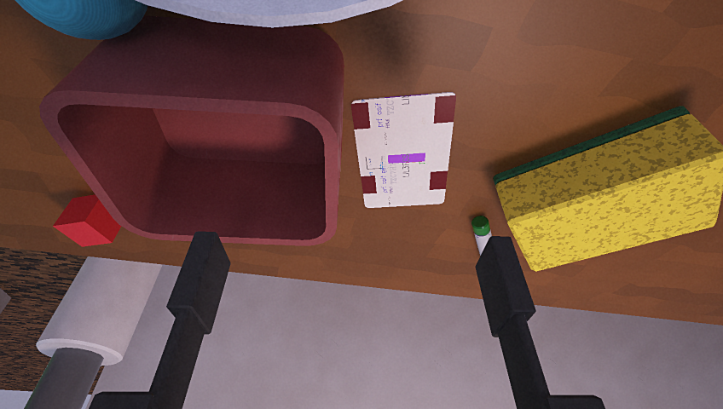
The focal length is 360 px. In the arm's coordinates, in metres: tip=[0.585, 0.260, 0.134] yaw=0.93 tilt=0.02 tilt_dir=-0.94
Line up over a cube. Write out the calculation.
Cube: pixel (87, 221)
Where the gripper would land: (357, 108)
Error right in the image ≈ -0.169 m
Error up in the image ≈ -0.073 m
Image right, in the arm's axes = (cos(yaw), sin(yaw)) = (cos(0.93), sin(0.93)) = (0.598, 0.802)
Image up, in the arm's axes = (-sin(yaw), cos(yaw)) = (-0.802, 0.598)
Move = error right × image right + error up × image up = -0.169 × (0.598, 0.802) + (-0.073) × (-0.802, 0.598) = (-0.043, -0.179) m
New position = tip + move = (0.585, 0.260) + (-0.043, -0.179) = (0.542, 0.081) m
Distance to move = √((-0.043)² + (-0.179)²) = 0.184 m
Already lined up (within 0.02 m)? 0.184 ≥ 0.02, so no
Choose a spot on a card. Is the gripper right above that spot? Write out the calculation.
Card: pixel (404, 147)
Where the gripper would land: (357, 108)
Error right in the image ≈ 0.028 m
Error up in the image ≈ -0.025 m
Image right, in the arm's axes = (cos(yaw), sin(yaw)) = (cos(0.93), sin(0.93)) = (0.598, 0.802)
Image up, in the arm's axes = (-sin(yaw), cos(yaw)) = (-0.802, 0.598)
Move = error right × image right + error up × image up = 0.028 × (0.598, 0.802) + (-0.025) × (-0.802, 0.598) = (0.037, 0.008) m
New position = tip + move = (0.585, 0.260) + (0.037, 0.008) = (0.622, 0.268) m
Distance to move = √(0.037² + 0.008²) = 0.038 m
Lined up (within 0.02 m)? 0.038 ≥ 0.02, so no
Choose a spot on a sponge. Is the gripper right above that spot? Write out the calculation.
Sponge: pixel (615, 191)
Where the gripper would land: (357, 108)
Error right in the image ≈ 0.131 m
Error up in the image ≈ -0.020 m
Image right, in the arm's axes = (cos(yaw), sin(yaw)) = (cos(0.93), sin(0.93)) = (0.598, 0.802)
Image up, in the arm's axes = (-sin(yaw), cos(yaw)) = (-0.802, 0.598)
Move = error right × image right + error up × image up = 0.131 × (0.598, 0.802) + (-0.020) × (-0.802, 0.598) = (0.094, 0.093) m
New position = tip + move = (0.585, 0.260) + (0.094, 0.093) = (0.679, 0.353) m
Distance to move = √(0.094² + 0.093²) = 0.132 m
Lined up (within 0.02 m)? 0.132 ≥ 0.02, so no
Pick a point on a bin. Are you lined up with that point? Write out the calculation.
Bin: pixel (208, 151)
Where the gripper would land: (357, 108)
Error right in the image ≈ -0.085 m
Error up in the image ≈ -0.030 m
Image right, in the arm's axes = (cos(yaw), sin(yaw)) = (cos(0.93), sin(0.93)) = (0.598, 0.802)
Image up, in the arm's axes = (-sin(yaw), cos(yaw)) = (-0.802, 0.598)
Move = error right × image right + error up × image up = -0.085 × (0.598, 0.802) + (-0.030) × (-0.802, 0.598) = (-0.027, -0.086) m
New position = tip + move = (0.585, 0.260) + (-0.027, -0.086) = (0.558, 0.174) m
Distance to move = √((-0.027)² + (-0.086)²) = 0.090 m
Lined up (within 0.02 m)? 0.090 ≥ 0.02, so no
